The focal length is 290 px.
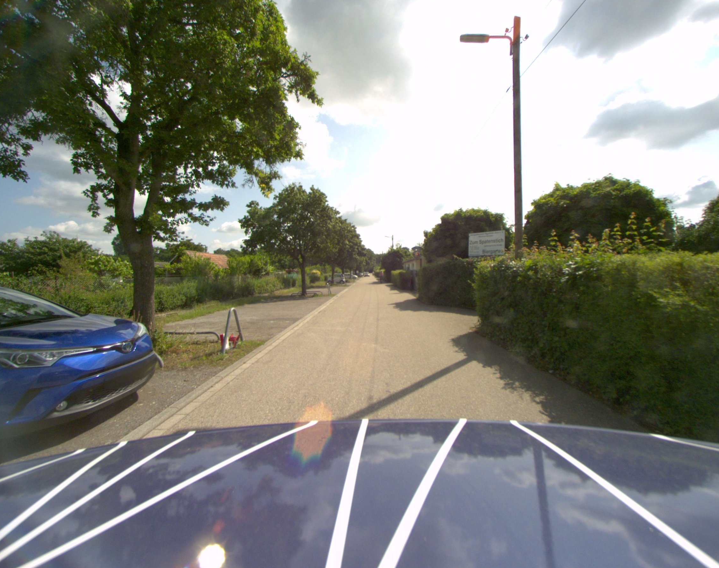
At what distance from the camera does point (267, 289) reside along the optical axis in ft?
82.8

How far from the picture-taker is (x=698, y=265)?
31.8 feet

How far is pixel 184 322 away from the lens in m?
10.4

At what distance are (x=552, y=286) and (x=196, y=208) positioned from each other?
23.5ft

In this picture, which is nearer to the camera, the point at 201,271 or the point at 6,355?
the point at 6,355

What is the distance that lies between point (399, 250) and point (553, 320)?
36560 mm

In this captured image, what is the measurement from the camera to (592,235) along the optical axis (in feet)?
30.0

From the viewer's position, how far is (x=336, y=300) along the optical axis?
1795 centimetres

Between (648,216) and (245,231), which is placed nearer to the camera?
(648,216)

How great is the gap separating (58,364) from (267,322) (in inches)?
290

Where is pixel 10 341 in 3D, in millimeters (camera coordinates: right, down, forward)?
(-3699, 610, 3175)

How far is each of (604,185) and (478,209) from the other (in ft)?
15.9

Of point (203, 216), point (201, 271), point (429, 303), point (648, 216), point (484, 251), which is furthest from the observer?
point (201, 271)

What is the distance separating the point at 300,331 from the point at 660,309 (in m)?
7.66

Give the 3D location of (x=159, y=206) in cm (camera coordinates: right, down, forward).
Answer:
(-381, -148, 556)

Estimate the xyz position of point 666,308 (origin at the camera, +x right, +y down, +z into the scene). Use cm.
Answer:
(290, 23, 268)

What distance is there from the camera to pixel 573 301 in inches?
156

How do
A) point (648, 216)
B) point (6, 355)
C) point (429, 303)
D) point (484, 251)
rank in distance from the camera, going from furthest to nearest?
point (429, 303) > point (484, 251) > point (648, 216) > point (6, 355)

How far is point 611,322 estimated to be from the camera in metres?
3.21

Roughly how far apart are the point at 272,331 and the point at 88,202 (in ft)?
16.6

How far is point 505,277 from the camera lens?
18.5ft

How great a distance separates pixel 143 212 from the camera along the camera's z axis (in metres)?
5.90

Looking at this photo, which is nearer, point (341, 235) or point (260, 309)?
point (260, 309)
